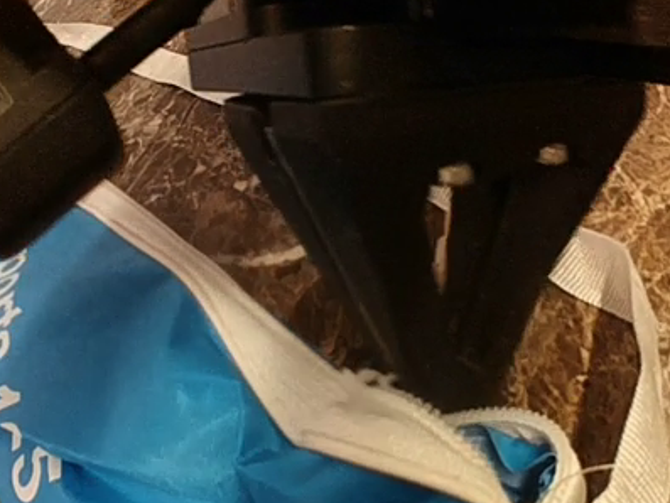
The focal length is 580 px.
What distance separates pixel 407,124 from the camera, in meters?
roughly 0.070 m
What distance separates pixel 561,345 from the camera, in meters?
roughly 0.131 m
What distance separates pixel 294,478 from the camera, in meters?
roughly 0.103 m
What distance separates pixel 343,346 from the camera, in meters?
roughly 0.151 m
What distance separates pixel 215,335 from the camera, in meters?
roughly 0.133 m
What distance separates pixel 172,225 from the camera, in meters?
roughly 0.203 m
